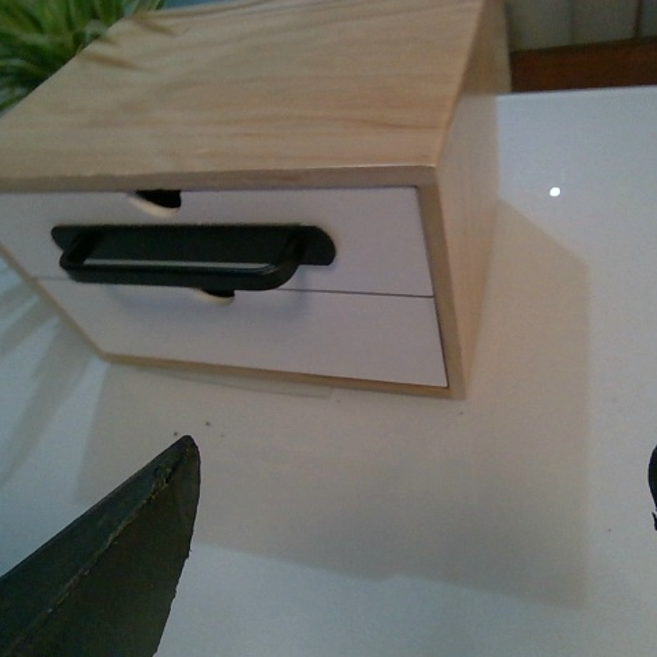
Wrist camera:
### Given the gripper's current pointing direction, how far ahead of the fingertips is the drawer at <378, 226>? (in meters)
0.211m along the approach axis.

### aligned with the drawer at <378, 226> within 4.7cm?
Yes.

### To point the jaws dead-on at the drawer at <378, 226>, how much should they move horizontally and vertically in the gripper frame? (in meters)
Shift 0.009m to the left and 0.028m down.

